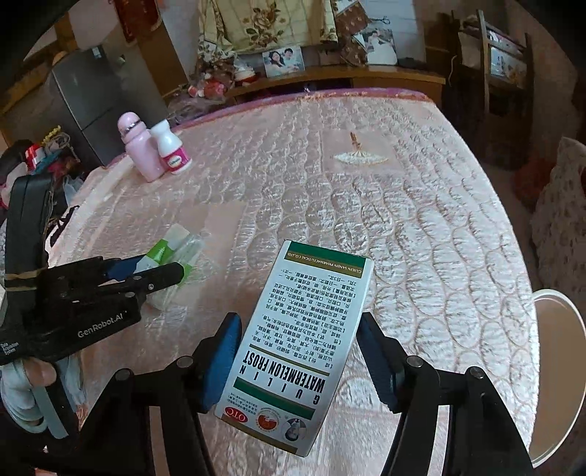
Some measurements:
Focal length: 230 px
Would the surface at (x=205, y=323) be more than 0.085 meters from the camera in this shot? yes
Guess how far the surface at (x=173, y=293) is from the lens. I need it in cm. about 20.1 centimeters
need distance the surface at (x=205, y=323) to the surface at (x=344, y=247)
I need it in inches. about 5.4 inches
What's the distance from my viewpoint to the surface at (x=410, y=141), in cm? about 27.3 centimeters
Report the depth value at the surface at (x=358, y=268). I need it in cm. about 10.4 centimeters
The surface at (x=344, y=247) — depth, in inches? about 7.5 inches
